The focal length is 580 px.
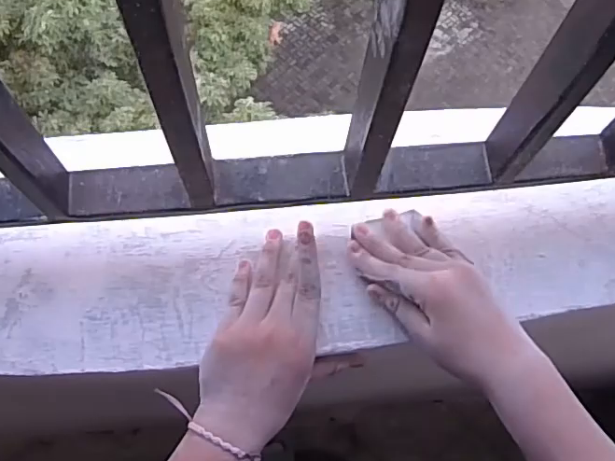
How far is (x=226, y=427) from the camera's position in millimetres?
408

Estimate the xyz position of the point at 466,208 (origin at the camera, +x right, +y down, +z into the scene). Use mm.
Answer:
(140, -17, 497)

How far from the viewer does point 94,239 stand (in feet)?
1.559

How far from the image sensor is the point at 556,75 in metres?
0.308

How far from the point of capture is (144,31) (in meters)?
0.211

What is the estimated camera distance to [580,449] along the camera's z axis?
352 millimetres

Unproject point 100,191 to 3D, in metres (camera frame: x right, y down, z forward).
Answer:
(-0.154, -0.025, 0.412)

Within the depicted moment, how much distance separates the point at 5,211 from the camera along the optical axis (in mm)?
401

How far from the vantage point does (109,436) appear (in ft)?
6.345

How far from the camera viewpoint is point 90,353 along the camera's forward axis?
0.437m

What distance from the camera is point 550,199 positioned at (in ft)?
1.657
